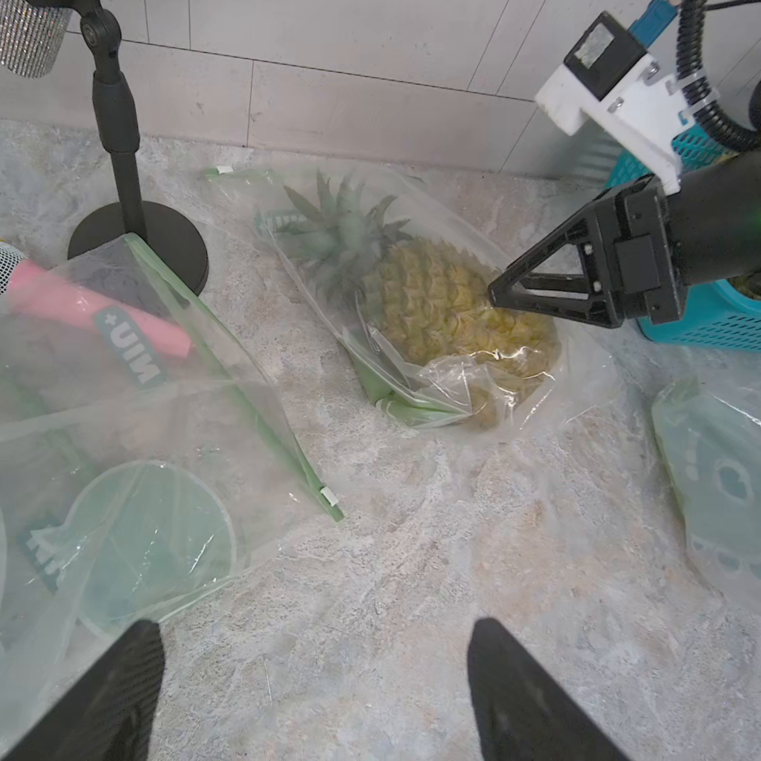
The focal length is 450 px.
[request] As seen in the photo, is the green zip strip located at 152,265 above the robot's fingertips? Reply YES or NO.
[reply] YES
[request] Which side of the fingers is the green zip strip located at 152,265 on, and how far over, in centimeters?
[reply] 12.8 cm to the left
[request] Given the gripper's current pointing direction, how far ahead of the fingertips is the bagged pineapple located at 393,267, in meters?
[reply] ~0.273 m
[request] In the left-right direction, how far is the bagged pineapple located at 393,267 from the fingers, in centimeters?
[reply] 5.5 cm to the right
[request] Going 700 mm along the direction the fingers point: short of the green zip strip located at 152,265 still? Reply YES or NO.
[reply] NO
